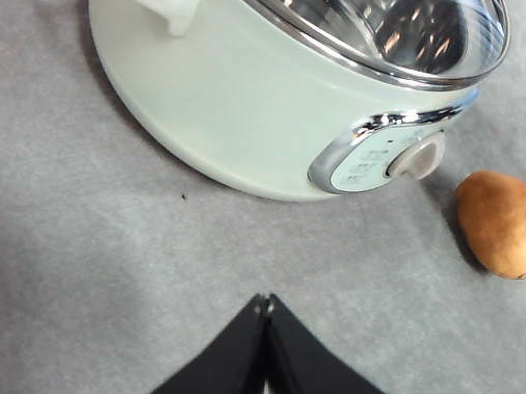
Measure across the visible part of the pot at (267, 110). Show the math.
Physical size ~ 20.9 cm
Edges: (111, 83), (479, 83)
Apparent size = 479 - 111 = 368 px
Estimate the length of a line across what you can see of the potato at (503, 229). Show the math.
Physical size ~ 9.2 cm
Edges: (489, 171), (516, 279)
Apparent size = sqrt((516 - 489)**2 + (279 - 171)**2) = 111 px
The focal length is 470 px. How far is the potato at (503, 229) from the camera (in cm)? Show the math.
Distance from the camera = focal length * physical size / apparent size = 470 * 9.2 / 111 = 39.0 cm
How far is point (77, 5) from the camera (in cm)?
33.8
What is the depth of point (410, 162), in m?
0.274
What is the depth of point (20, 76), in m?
0.291
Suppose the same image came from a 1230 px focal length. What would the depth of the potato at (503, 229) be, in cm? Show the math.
Distance from the camera = focal length * physical size / apparent size = 1230 * 9.2 / 111 = 101.9 cm
